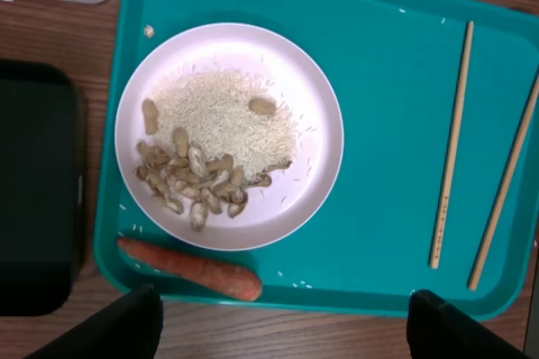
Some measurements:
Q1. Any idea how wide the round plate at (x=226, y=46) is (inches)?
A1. Around 7.4 in across.

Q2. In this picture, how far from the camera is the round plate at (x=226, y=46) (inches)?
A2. Somewhere near 11.8 in.

